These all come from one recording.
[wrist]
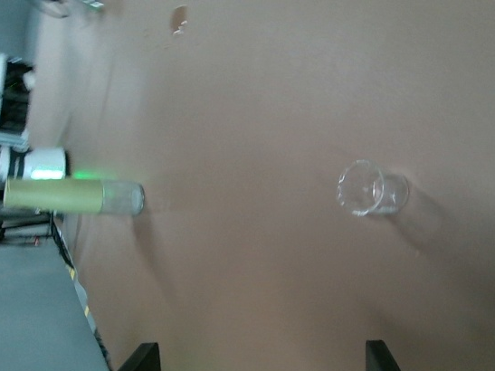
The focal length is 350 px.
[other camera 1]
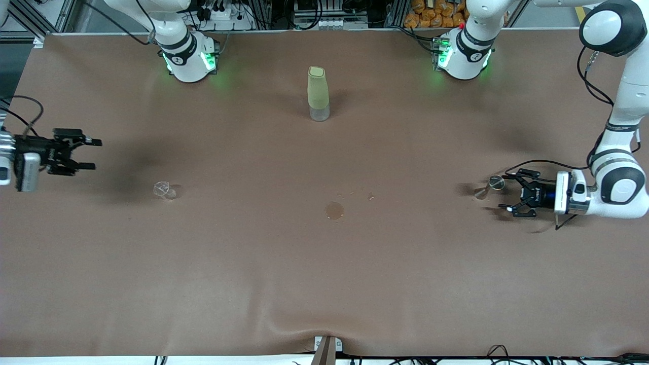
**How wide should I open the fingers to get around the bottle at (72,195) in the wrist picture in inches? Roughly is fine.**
3

